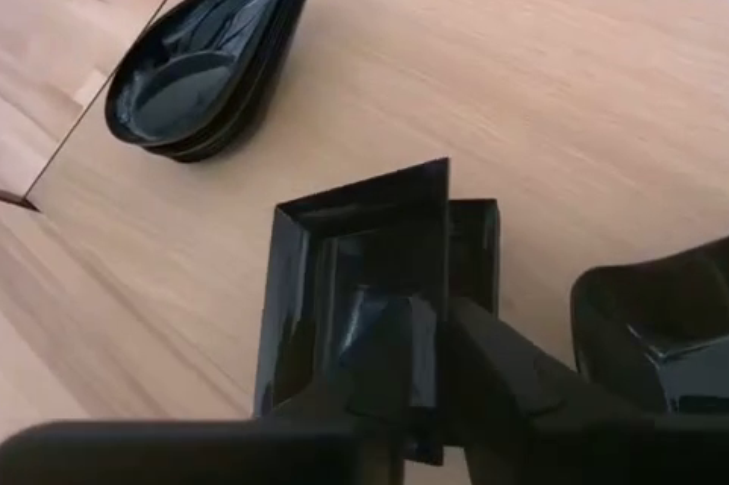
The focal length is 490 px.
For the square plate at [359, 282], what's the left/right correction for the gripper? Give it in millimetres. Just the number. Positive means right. -17
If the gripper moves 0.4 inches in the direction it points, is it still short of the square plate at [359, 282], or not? yep
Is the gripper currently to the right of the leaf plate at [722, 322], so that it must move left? nope
